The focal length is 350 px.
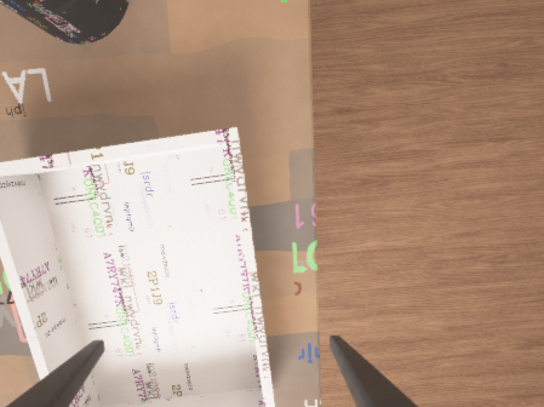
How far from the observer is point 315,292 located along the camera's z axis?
0.280m

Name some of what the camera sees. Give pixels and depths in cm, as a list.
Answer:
- bin [139,290]: 26.5 cm

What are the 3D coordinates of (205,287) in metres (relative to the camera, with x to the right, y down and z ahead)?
(-0.055, 0.070, 0.269)

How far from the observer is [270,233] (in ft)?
0.889

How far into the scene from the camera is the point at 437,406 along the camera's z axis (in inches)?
48.13

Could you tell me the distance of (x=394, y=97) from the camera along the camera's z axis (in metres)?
1.077

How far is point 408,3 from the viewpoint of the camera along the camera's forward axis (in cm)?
105.1

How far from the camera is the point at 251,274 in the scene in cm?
21.7

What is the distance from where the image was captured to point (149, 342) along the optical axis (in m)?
0.271

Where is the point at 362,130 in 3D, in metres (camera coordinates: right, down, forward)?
(0.256, -0.199, 1.081)

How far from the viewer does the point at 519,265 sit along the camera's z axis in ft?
3.856
